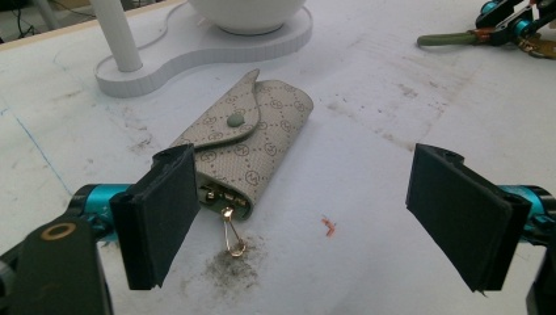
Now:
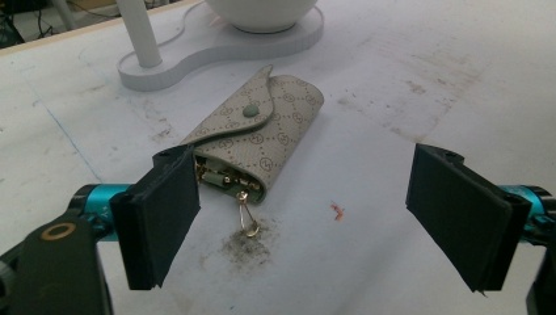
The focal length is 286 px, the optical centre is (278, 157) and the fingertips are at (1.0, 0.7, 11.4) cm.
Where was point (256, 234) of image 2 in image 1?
[242, 254]
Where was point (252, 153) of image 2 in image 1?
[237, 167]
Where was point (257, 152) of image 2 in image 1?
[243, 165]
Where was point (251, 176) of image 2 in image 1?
[236, 192]
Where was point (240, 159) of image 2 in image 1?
[224, 173]
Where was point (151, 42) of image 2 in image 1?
[130, 45]
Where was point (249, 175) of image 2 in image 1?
[234, 190]
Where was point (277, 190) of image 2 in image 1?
[264, 206]
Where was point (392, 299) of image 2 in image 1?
out of view
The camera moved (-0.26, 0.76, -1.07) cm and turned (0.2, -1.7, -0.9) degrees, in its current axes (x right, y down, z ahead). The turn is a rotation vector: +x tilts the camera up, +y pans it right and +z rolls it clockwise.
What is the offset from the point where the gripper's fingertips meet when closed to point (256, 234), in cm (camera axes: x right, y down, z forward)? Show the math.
In image 1: (242, 254)
Lens distortion: small
Corrected for the turn = (242, 254) rotated by (-0.2, 1.7, 0.9) degrees = (249, 254)
Disparity in y = 254 - 234 = 20 px
Pixels from centre = 254 - 157 = 97 px
Depth = (focal length · move down - pixels from centre · move ahead) / disparity = (286 · 0.76 - 97 · (-1.07)) / 20 = (217.36 - (-103.79)) / 20 = 321.15 / 20 = 16.1 cm
Right of the camera = (x - centre x) · depth / focal length = (256 - 278) · 16.1 / 286 = -1.2 cm
Down from the camera = (y - centre y) · depth / focal length = (234 - 157) · 16.1 / 286 = 4.3 cm
From the fingertips = (right, down, depth) - fingertips = (-1.2, 4.3, 16.1) - (1.0, 0.7, 11.4) = (-2.2, 3.6, 4.7) cm
Is that point where the fingertips would close? no
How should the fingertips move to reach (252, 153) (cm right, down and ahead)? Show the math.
In image 1: (237, 167)
Lens distortion: small
Corrected for the turn = (237, 167) rotated by (-0.2, 1.7, 0.9) degrees = (245, 167)
Disparity in y = 167 - 153 = 14 px
Pixels from centre = 167 - 157 = 10 px
Depth = (focal length · move down - pixels from centre · move ahead) / disparity = (286 · 0.76 - 10 · (-1.07)) / 14 = (217.36 - (-10.7)) / 14 = 228.06 / 14 = 16.3 cm
Right of the camera = (x - centre x) · depth / focal length = (252 - 278) · 16.3 / 286 = -1.5 cm
Down from the camera = (y - centre y) · depth / focal length = (153 - 157) · 16.3 / 286 = -0.2 cm
From the fingertips = (right, down, depth) - fingertips = (-1.5, -0.2, 16.3) - (1.0, 0.7, 11.4) = (-2.5, -0.9, 4.9) cm
Is that point where the fingertips would close? no
